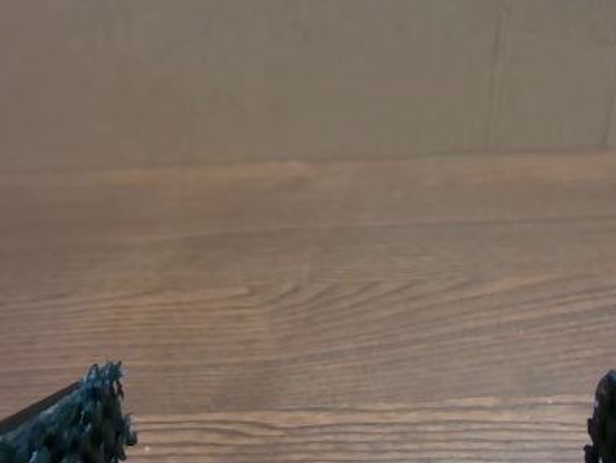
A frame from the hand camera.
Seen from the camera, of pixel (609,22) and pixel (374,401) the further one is pixel (609,22).
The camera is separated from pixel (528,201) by 0.488 m.
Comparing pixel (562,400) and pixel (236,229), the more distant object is pixel (236,229).
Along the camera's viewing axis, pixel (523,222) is 0.454 m out.
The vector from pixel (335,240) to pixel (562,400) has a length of 0.232 m.
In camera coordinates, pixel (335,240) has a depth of 0.457 m.
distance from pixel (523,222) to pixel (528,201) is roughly 0.046 m
